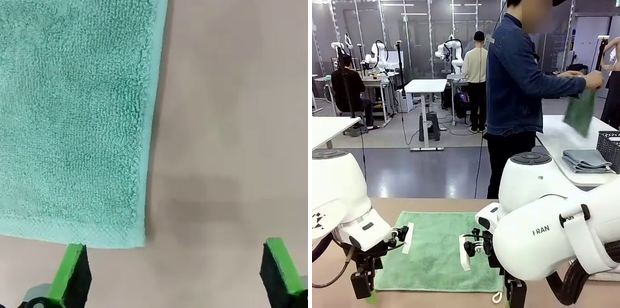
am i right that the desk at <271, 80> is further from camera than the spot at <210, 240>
no

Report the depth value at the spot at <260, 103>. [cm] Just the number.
16.8

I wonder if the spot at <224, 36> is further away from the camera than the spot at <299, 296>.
yes

